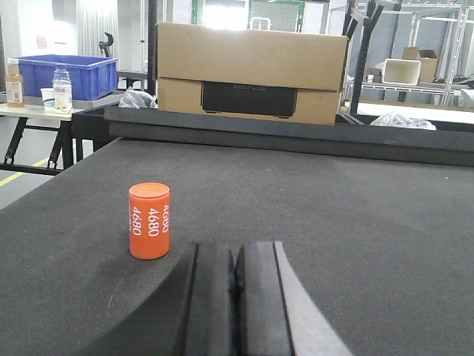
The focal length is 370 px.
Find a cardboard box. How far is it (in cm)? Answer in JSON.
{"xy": [252, 70], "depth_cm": 90.8}
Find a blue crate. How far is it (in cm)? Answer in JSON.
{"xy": [90, 80], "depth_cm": 153.2}
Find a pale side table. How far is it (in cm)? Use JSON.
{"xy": [29, 111], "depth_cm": 142.0}
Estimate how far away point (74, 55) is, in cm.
182.1
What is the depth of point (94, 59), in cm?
183.3
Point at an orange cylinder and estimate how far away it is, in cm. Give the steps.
Pixel: (149, 219)
Endpoints: (149, 182), (149, 259)
Apparent size = 259 - 182 = 77 px
Physical size ≈ 8.8 cm
Depth = focal length * physical size / apparent size = 370 * 8.8 / 77 = 42.3 cm
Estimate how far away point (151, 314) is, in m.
0.08
